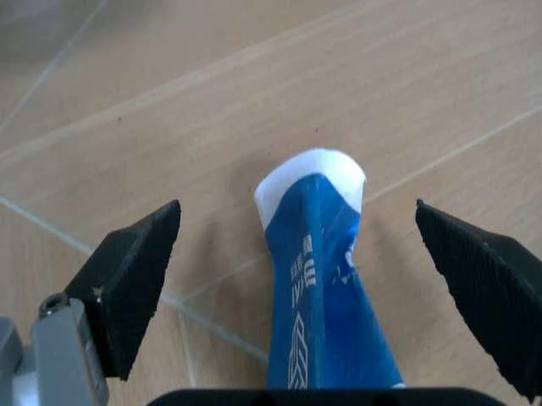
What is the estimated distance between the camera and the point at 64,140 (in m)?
0.212

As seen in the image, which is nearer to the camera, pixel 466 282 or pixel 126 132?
pixel 466 282

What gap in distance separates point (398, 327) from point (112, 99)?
0.243 metres

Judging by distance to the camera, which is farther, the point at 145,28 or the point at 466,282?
the point at 145,28

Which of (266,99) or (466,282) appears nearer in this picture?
(466,282)

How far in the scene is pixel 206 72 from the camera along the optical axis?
0.225 metres

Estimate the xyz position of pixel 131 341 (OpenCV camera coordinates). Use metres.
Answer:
(-0.041, 0.030, 0.081)

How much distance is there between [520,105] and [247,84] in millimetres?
198

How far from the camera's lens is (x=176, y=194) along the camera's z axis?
0.187 meters

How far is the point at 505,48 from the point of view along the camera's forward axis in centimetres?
21.0

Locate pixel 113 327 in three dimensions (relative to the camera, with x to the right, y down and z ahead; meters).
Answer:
(-0.041, 0.024, 0.072)

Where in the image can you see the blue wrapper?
[327, 280]

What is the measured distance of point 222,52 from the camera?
0.232 meters

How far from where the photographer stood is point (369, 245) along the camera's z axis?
0.538 feet

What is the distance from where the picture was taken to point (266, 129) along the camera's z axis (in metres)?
0.200

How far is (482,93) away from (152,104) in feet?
0.820

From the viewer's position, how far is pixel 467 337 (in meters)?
0.143
